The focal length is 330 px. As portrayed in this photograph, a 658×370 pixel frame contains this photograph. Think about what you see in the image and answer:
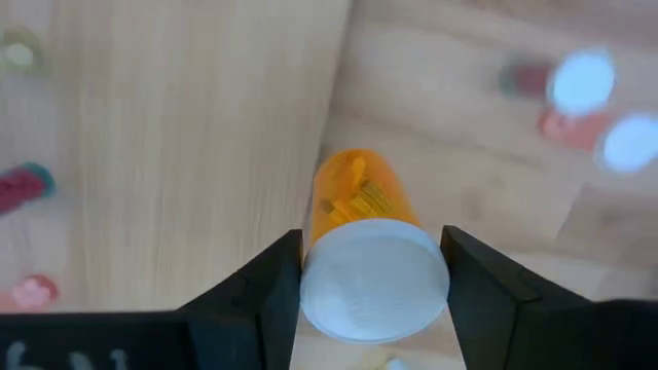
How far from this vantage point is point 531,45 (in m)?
0.202

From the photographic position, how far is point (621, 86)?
0.211m

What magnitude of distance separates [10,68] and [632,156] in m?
0.323

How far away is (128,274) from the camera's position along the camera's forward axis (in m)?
0.222

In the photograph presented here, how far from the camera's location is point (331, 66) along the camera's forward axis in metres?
0.173

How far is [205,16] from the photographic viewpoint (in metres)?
0.165

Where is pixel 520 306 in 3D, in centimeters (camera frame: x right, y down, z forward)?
(3.3, 2.2, 5.9)

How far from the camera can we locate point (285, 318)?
80 mm

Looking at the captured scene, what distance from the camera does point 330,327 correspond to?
0.095m

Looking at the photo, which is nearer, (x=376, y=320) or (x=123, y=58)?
(x=376, y=320)

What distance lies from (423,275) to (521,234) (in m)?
0.209

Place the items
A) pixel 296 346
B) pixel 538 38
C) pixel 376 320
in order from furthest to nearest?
pixel 296 346 → pixel 538 38 → pixel 376 320

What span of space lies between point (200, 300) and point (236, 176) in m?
0.140

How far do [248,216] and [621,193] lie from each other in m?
0.270

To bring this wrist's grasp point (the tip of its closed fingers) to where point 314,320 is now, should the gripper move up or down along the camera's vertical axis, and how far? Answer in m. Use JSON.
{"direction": "down", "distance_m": 0.019}

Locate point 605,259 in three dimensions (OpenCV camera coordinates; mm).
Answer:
(218, 59, 265)

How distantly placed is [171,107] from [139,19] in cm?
4.5

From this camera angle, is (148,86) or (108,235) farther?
(108,235)

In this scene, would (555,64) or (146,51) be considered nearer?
(146,51)

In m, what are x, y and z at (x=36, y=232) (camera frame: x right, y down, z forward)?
(-0.193, 0.030, 0.212)

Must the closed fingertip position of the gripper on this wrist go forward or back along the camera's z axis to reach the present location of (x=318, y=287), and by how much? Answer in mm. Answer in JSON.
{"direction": "back", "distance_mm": 20}

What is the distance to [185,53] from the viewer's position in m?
0.172

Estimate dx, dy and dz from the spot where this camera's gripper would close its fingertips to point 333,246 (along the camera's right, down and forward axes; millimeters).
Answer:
(-11, -3, -23)

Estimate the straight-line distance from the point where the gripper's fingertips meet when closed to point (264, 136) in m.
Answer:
0.103

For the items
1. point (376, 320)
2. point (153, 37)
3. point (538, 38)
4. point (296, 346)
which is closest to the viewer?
point (376, 320)

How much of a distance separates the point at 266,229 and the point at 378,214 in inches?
4.74

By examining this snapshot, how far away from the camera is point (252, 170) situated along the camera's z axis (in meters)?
0.194
